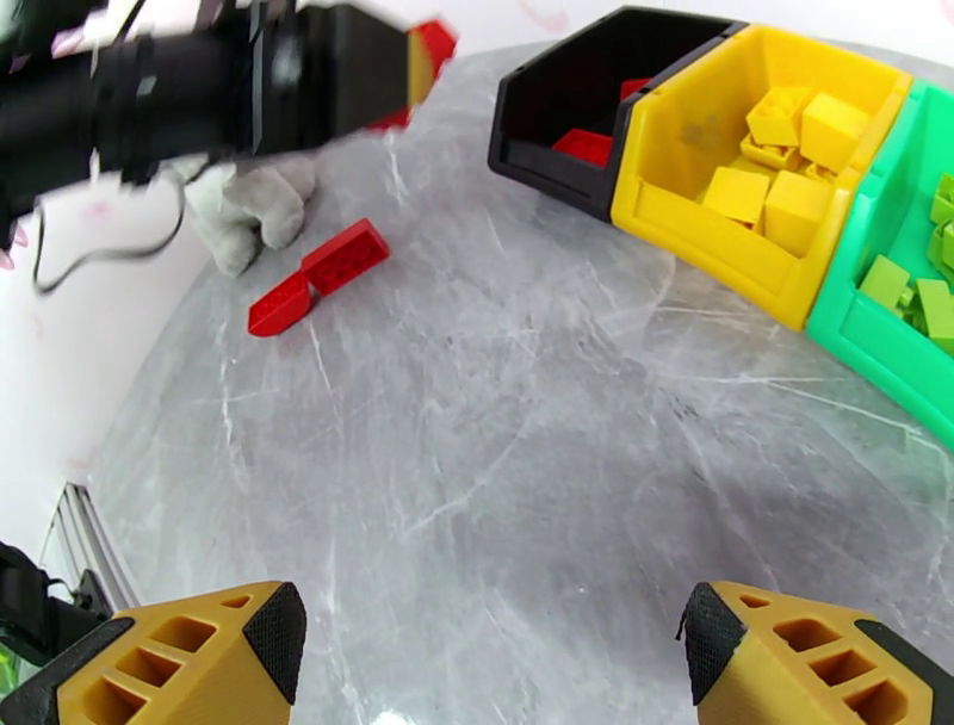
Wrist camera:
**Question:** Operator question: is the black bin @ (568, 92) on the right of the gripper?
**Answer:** Yep.

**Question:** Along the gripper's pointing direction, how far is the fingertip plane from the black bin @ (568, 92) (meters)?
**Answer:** 0.322 meters.

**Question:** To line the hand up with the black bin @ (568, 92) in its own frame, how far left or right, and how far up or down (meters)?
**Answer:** 0.055 meters right, 0.113 meters up.

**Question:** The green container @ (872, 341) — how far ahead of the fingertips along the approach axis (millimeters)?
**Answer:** 82 millimeters.

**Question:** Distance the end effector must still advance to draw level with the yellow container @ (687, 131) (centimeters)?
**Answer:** 21.4 centimeters.

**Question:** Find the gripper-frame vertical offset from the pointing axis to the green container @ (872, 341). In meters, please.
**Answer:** 0.023 meters up.

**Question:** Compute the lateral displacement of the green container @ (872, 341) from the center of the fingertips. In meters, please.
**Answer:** 0.148 meters right.

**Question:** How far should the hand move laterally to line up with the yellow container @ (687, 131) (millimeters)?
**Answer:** 107 millimeters right.

